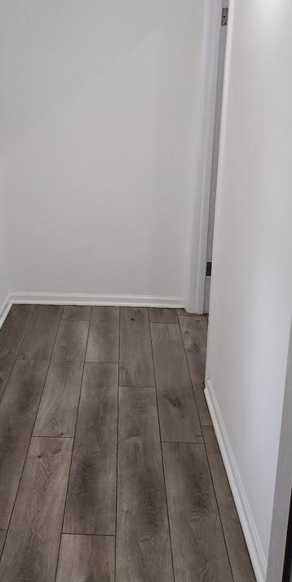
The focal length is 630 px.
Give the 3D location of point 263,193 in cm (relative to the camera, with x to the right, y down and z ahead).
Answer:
(36, -30, 195)

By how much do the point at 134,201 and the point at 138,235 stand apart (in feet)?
0.72

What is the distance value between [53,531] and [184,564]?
436mm

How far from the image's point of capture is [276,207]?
178cm

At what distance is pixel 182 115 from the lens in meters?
3.65

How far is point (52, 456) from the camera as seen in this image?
8.19ft

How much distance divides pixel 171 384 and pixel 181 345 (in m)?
0.45

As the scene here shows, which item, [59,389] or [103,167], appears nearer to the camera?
[59,389]

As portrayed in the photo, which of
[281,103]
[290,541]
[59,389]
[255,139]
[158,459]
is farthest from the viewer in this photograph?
[59,389]

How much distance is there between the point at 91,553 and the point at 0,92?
8.35ft

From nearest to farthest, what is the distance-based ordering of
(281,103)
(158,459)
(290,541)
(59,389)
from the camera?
(290,541)
(281,103)
(158,459)
(59,389)

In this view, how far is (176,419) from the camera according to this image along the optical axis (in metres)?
2.78

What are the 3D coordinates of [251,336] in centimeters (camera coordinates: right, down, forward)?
(35, 15, 211)

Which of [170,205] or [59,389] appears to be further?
[170,205]

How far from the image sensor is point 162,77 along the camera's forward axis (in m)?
3.57

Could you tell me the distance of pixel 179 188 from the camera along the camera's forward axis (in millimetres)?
3793

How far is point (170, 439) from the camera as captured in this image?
2.64m

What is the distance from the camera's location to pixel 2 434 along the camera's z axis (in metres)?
2.62

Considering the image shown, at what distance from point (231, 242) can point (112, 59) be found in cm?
164

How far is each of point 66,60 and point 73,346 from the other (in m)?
1.63

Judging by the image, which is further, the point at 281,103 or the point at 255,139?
the point at 255,139

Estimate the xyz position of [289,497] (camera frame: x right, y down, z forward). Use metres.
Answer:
(0.25, 0.36, 1.14)

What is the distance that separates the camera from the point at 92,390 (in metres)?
2.99
